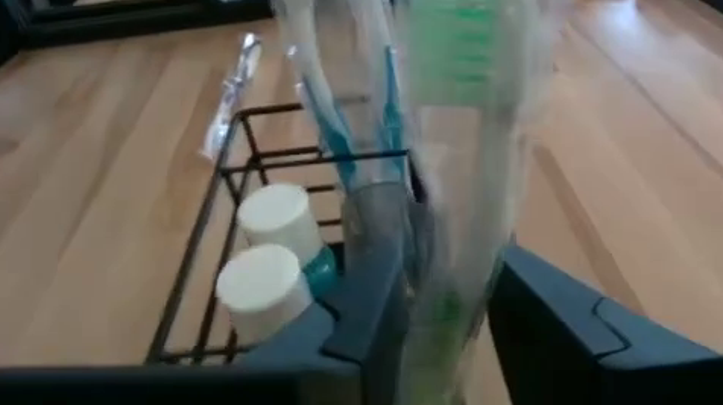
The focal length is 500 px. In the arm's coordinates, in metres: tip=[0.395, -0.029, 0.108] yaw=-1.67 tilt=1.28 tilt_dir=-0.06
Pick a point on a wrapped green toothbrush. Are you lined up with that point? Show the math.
Wrapped green toothbrush: at (467, 90)
Where the gripper would land if lowered straight down: (452, 260)
Offset right in the picture: about 0.005 m
Offset up in the picture: about 0.002 m
Picture right, in the arm's axes = (cos(yaw), sin(yaw)) = (cos(-1.67), sin(-1.67)) = (-0.099, -0.995)
Picture up, in the arm's axes = (-sin(yaw), cos(yaw)) = (0.995, -0.099)
Move = offset right * picture right + offset up * picture up = 0.005 * (-0.099, -0.995) + 0.002 * (0.995, -0.099) = (0.001, -0.005) m
Goal = tip + move = (0.395, -0.029) + (0.001, -0.005) = (0.396, -0.034) m
Length of the move = sqrt(0.001^2 + (-0.005)^2) = 0.005 m
Lined up (within 0.02 m)? 0.005 < 0.02, so yes
